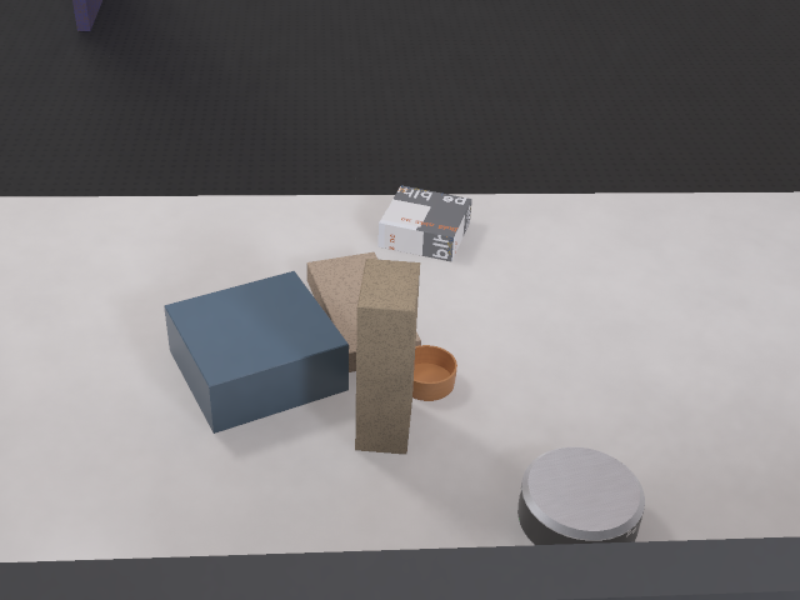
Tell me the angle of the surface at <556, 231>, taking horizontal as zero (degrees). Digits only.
0

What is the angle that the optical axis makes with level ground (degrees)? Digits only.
38

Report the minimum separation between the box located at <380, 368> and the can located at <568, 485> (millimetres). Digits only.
92

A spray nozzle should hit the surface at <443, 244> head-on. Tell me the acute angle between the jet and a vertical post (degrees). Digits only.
90

